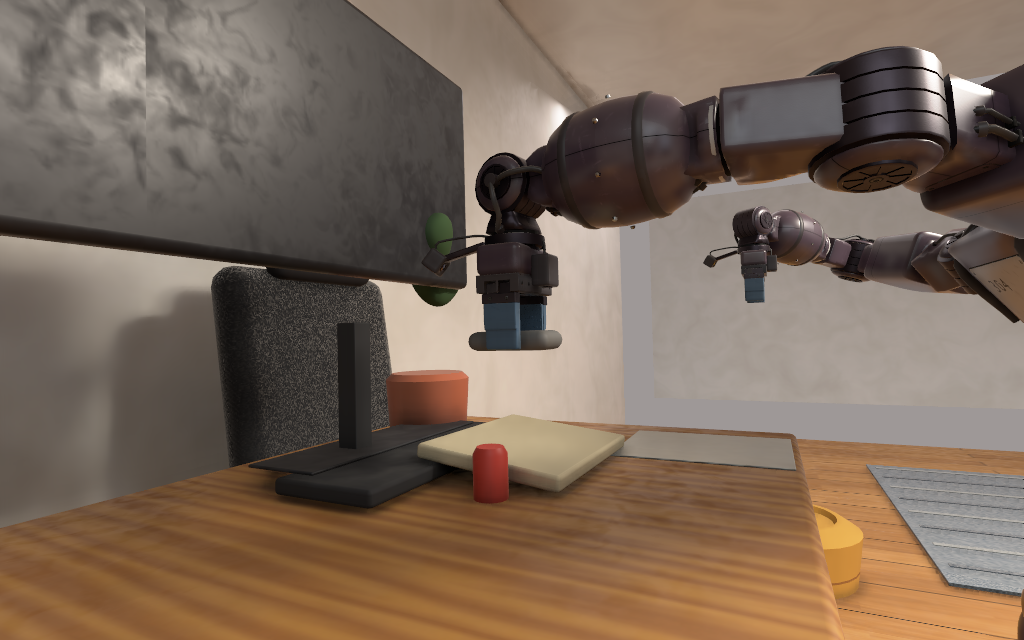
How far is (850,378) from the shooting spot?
20.665 ft

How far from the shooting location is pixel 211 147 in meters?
0.51

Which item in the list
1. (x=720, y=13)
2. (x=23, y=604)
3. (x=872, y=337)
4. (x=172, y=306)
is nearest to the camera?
(x=23, y=604)

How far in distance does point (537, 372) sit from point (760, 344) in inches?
186.35

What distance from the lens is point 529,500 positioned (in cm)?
52.6

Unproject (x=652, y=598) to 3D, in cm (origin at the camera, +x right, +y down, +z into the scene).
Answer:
(8.7, 17.3, 32.9)

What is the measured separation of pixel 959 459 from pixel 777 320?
10.403 ft

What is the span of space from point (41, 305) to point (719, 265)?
22.958 feet

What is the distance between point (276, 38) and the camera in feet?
1.89

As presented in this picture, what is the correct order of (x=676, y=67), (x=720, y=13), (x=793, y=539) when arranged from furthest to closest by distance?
(x=676, y=67)
(x=720, y=13)
(x=793, y=539)

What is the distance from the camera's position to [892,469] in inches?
131.61

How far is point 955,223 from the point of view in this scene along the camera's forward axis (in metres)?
5.88

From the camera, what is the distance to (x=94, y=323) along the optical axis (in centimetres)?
106.3

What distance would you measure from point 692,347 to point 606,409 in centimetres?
323.6

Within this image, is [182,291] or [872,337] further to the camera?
[872,337]

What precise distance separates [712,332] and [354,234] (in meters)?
6.92

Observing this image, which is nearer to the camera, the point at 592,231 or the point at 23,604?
the point at 23,604

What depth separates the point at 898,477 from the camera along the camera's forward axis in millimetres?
3159

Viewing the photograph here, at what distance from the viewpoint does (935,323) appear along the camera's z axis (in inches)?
234.29

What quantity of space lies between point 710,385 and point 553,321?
4.43m

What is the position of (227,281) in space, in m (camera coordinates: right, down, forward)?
(-0.566, -0.077, 1.055)

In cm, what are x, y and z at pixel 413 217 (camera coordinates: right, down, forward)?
(-14.7, -15.3, 79.1)

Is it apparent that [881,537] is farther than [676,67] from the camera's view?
No
